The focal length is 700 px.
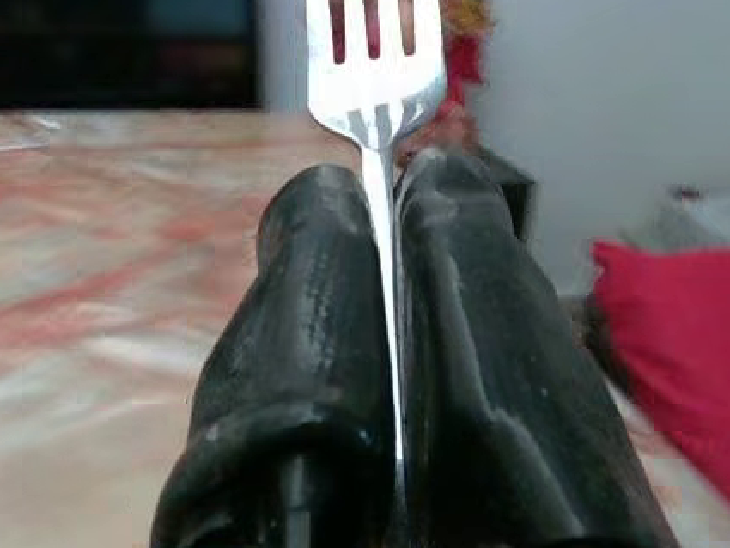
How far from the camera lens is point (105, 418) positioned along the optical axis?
0.972 feet

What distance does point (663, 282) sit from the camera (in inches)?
32.06

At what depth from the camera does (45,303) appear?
382 millimetres

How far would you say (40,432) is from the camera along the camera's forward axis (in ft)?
0.933

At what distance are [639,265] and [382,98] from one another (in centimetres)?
77.5

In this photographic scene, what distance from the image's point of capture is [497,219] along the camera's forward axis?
0.083m

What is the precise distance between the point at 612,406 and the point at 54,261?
41.9 centimetres

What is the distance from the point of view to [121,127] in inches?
30.54

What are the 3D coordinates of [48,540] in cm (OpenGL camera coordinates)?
(-10.7, -9.0, -23.4)

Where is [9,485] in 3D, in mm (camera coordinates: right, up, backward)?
(-132, -78, -257)

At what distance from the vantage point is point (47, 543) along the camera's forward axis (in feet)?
0.763

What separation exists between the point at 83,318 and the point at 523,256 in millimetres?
338

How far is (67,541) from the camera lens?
0.234 meters

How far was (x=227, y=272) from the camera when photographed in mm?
433

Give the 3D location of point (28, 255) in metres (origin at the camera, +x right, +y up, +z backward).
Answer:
(-0.214, 0.012, -0.438)

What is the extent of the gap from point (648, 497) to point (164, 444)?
244 millimetres
